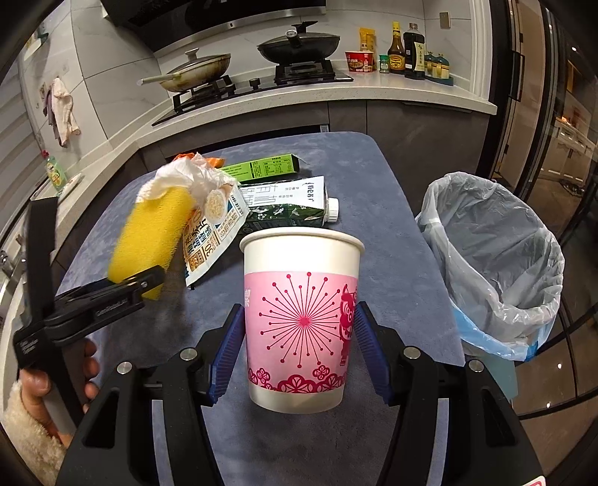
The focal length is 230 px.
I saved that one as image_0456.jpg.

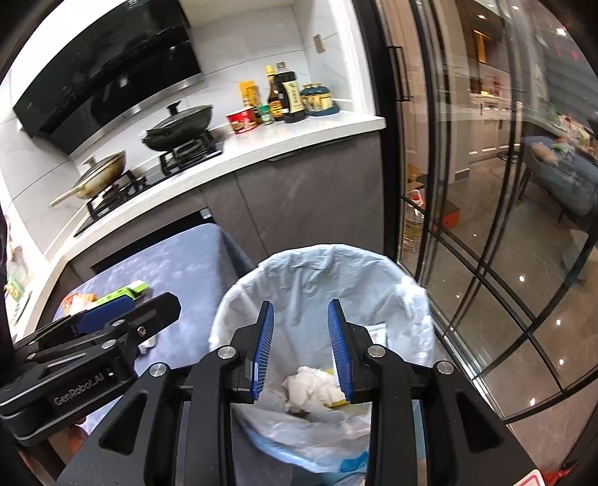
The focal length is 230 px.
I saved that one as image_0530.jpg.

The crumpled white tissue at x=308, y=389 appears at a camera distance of 0.368 metres.
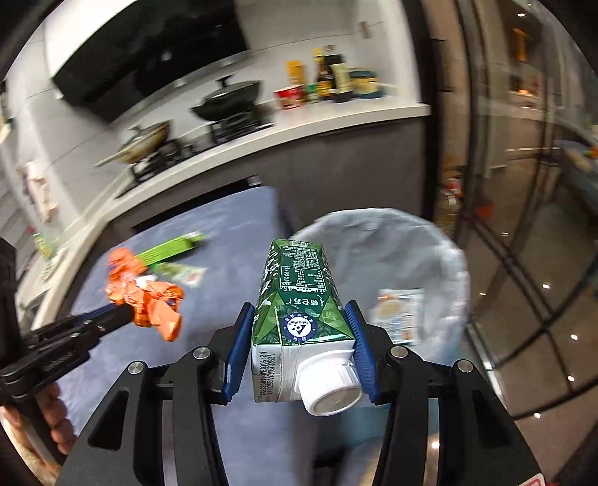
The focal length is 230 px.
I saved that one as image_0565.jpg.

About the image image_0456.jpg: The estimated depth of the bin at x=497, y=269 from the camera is 0.330 metres.
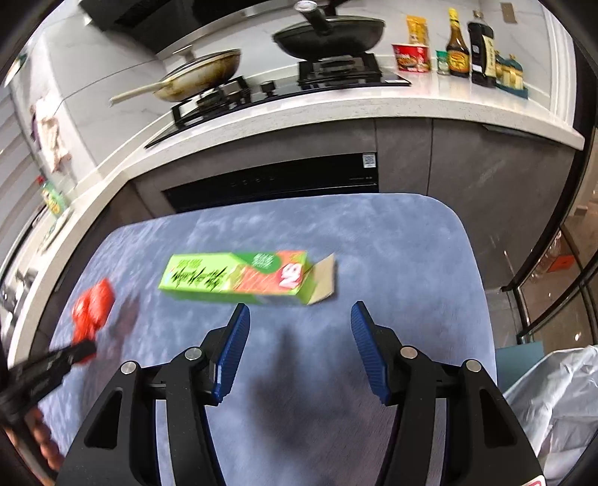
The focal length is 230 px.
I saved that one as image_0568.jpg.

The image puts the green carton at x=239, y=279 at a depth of 0.176 metres.
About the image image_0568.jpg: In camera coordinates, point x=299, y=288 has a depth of 0.160 metres.
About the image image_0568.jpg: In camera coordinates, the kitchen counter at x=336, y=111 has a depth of 0.358 metres.
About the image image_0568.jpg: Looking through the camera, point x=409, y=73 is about 0.504 metres away.
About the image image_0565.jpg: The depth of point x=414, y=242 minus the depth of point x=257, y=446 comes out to 0.172 metres.
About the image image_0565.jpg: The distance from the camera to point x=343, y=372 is 0.085 metres.
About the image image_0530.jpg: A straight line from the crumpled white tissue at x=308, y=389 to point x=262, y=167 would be 0.603 metres long.
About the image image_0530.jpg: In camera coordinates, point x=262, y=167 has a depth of 0.670 metres.
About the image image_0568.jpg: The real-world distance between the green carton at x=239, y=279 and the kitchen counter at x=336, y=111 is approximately 0.345 metres.
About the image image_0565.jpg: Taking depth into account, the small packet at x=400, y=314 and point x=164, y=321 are 0.381 metres apart.
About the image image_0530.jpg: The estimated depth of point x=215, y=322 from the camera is 0.248 metres.
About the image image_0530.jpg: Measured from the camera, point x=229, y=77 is 0.867 metres away.
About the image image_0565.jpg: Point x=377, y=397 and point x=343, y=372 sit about 0.023 metres from each other.
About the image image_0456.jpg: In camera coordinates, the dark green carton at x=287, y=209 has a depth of 0.232 metres.
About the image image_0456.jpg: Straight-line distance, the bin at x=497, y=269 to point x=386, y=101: 0.560 metres.
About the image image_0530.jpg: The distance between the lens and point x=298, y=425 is 0.162 metres.
